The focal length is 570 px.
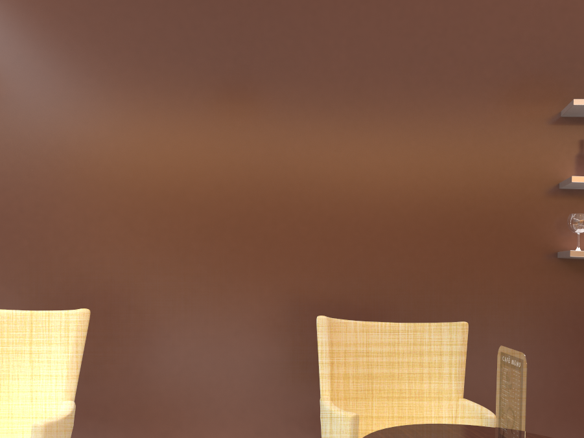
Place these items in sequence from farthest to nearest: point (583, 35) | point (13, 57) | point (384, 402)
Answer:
1. point (583, 35)
2. point (13, 57)
3. point (384, 402)

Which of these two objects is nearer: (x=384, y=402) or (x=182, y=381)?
(x=384, y=402)

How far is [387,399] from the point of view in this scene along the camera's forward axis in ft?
8.92

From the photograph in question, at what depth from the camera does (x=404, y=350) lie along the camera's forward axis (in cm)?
276

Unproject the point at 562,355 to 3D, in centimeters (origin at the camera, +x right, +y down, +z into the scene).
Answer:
(161, 81, 342)

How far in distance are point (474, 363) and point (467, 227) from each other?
827 mm

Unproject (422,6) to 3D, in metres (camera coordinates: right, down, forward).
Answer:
(0.83, -1.35, 3.69)

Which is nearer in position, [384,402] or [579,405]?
[384,402]

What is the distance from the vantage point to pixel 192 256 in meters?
3.44

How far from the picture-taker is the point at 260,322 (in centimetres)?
346

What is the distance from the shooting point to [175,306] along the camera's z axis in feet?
11.2

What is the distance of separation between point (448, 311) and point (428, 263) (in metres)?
0.32

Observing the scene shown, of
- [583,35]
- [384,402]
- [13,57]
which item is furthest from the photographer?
[583,35]

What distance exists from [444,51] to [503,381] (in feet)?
8.11

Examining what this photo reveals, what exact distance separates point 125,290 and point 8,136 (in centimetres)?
111

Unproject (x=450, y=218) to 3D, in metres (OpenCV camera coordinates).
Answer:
(0.98, -0.01, 3.56)

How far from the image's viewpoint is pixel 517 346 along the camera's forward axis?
136 inches

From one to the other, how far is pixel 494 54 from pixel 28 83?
283 cm

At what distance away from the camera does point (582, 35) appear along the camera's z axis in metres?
3.58

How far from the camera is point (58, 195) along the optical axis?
332 centimetres

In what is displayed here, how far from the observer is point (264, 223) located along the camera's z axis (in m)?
3.52

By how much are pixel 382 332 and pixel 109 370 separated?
5.32 feet

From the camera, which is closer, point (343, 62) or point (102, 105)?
point (102, 105)
